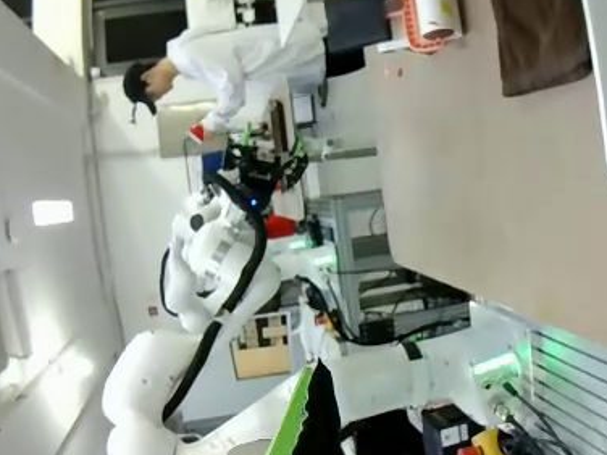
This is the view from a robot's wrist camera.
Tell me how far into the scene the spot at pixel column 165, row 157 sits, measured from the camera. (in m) 5.210 m.
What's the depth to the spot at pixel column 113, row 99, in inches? 201.4 in.
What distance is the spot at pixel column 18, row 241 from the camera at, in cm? 342.4 cm.
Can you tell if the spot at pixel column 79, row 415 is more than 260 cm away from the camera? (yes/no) Yes.
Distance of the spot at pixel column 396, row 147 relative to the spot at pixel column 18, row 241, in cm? 310.2 cm.
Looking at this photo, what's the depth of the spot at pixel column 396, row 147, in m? 1.031 m.
